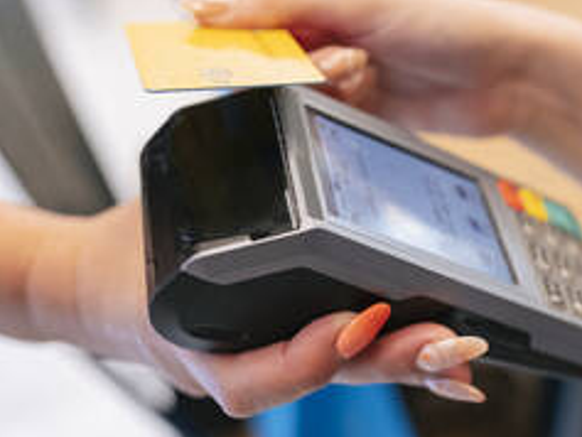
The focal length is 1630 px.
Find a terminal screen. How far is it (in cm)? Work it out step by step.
Location: (408, 200)
Opposite edges: (313, 126), (512, 276)
Size in the image = √((512 - 313)² + (276 - 126)²) = 249 px
Real size ≈ 9.6 cm
Distance = focal length · real size / size in the image = 1630 · 9.6 / 249 = 62.8 cm
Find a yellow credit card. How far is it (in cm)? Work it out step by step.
Location: (217, 57)
Opposite edges: (133, 52), (320, 72)
Size in the image = √((320 - 133)² + (72 - 52)²) = 188 px
Real size ≈ 6.8 cm
Distance = focal length · real size / size in the image = 1630 · 6.8 / 188 = 59.0 cm
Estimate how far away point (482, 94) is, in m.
0.75
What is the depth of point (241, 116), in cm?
61.4
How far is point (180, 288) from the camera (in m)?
0.55
